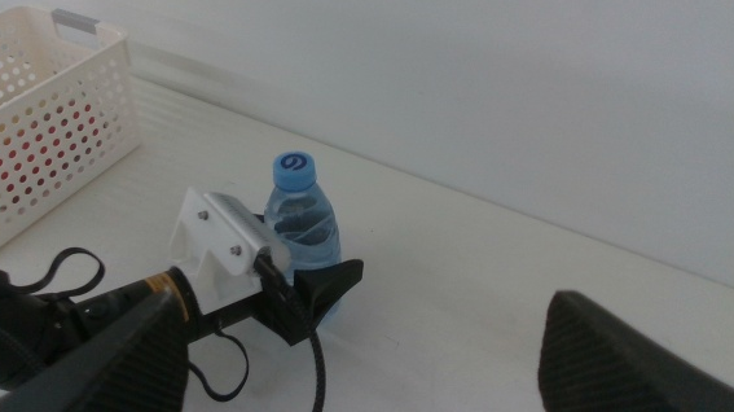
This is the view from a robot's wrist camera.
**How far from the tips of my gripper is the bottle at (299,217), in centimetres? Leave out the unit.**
31.4

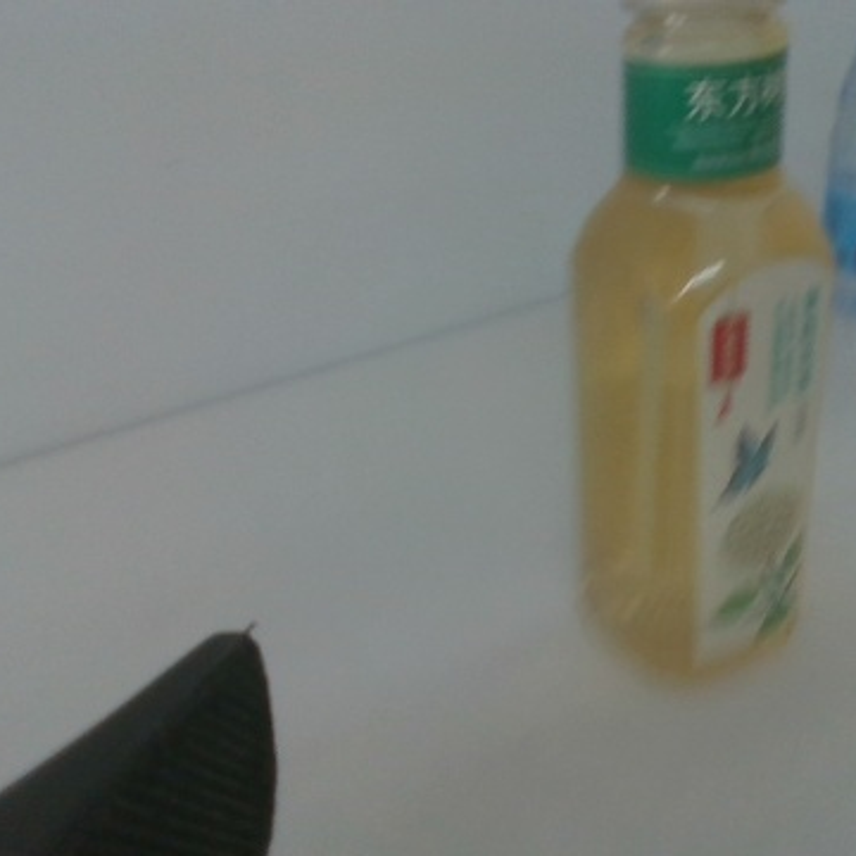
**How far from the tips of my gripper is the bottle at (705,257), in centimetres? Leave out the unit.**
15.8

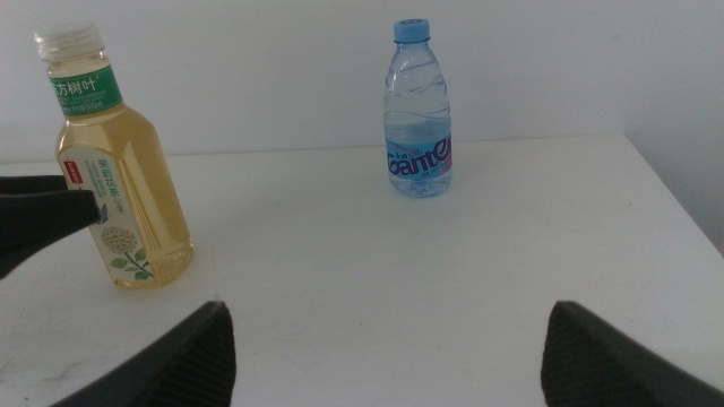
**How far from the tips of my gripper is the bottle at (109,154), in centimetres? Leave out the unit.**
31.0

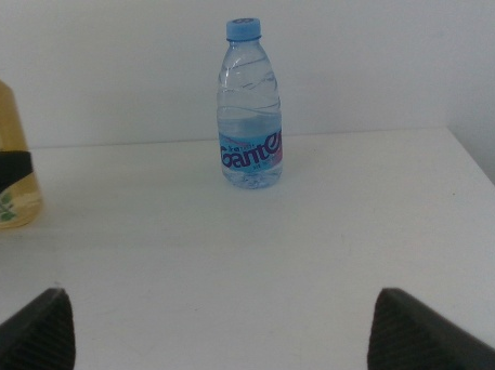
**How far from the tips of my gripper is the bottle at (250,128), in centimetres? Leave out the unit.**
37.5

